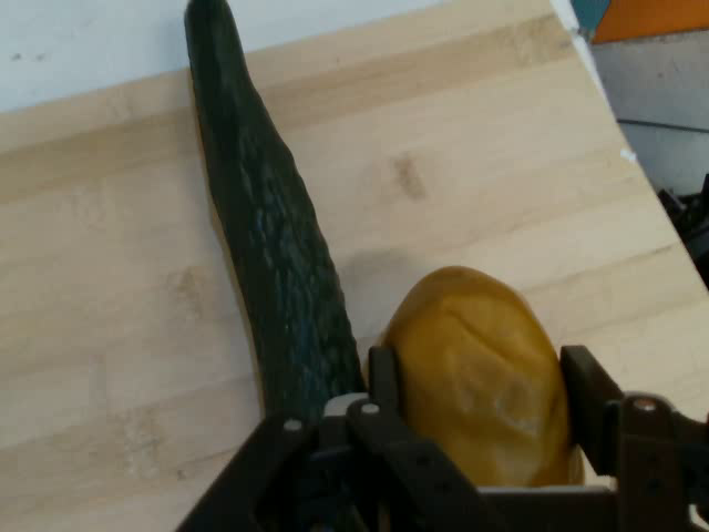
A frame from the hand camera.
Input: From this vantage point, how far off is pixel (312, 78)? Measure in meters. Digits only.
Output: 0.305
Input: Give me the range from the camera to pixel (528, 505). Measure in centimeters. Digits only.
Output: 11.0
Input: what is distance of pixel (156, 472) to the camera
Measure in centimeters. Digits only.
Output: 23.9
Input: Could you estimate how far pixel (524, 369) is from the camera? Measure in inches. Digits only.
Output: 6.5
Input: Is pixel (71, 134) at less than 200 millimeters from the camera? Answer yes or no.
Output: no
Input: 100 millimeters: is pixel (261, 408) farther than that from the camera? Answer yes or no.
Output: yes
